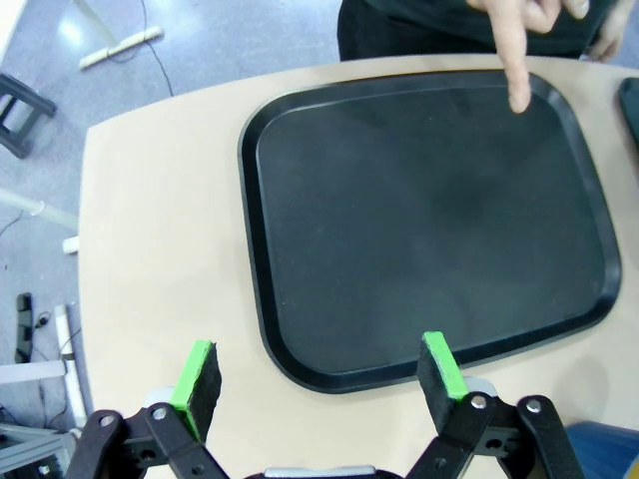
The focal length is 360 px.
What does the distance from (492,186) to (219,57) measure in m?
1.420

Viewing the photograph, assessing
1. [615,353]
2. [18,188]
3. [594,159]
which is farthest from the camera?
[18,188]

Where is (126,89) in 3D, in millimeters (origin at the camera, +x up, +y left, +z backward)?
(717, 879, -1374)

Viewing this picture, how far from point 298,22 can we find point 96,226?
55.71 inches

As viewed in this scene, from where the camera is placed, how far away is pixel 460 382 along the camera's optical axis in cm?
10.3

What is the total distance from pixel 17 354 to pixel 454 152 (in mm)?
1795

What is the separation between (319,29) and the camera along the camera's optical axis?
1.340 meters

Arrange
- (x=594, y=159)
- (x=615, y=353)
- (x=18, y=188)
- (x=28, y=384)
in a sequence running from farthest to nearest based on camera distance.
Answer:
1. (x=18, y=188)
2. (x=28, y=384)
3. (x=594, y=159)
4. (x=615, y=353)

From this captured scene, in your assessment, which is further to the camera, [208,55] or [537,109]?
[208,55]

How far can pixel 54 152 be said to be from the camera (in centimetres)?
135.7

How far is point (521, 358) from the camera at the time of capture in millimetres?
272

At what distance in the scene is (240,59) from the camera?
1341 mm

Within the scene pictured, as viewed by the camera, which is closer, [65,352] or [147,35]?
[65,352]

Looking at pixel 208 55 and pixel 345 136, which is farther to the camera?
pixel 208 55

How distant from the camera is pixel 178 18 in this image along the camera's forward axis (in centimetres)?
142.9

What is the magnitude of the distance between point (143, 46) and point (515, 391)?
1.892 m

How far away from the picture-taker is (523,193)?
0.294 m

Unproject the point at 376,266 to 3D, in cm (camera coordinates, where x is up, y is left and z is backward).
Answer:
(-1.7, -4.7, -29.1)

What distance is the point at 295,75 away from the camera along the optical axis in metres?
0.333

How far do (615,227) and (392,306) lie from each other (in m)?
0.259

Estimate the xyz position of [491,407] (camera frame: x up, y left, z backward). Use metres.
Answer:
(-0.047, -0.050, -0.089)

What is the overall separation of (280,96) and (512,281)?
26.6 cm

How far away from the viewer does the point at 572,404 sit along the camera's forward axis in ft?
0.848
